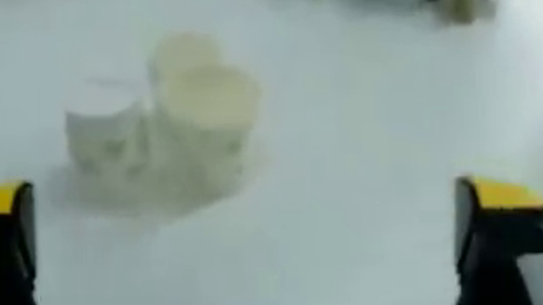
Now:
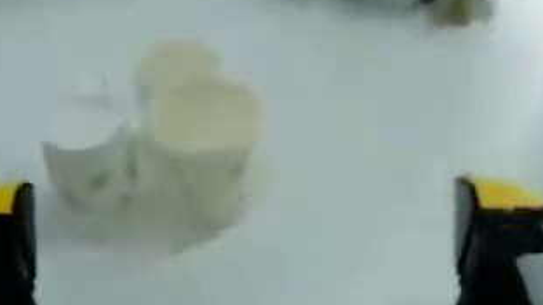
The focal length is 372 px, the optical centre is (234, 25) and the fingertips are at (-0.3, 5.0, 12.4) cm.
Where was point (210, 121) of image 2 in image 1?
[216, 102]
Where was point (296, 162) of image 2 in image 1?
[293, 147]
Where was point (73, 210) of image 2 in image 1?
[88, 175]
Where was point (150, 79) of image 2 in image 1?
[162, 64]
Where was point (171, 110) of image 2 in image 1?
[180, 92]
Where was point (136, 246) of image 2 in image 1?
[144, 215]
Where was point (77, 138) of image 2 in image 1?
[97, 111]
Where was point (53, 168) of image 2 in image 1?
[73, 137]
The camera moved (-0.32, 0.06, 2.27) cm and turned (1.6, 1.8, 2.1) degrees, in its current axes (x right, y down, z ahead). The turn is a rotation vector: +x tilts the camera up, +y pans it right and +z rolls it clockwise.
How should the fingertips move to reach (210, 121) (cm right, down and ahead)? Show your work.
Match in image 1: (216, 102)
Lens distortion: small
With the camera's turn undone = (216, 102) rotated by (-1.6, -1.8, -2.1) degrees = (207, 114)
Disparity in y = 114 - 121 = -7 px, too small to triangulate
Depth ≈ 22.2 cm
Right of the camera ≈ -1.5 cm
Down from the camera ≈ 5.9 cm
From the fingertips = (right, down, depth) - fingertips = (-1.5, 5.9, 22.2) - (-0.3, 5.0, 12.4) = (-1.2, 0.9, 9.8) cm
Would closing now pinch that exact spot? no
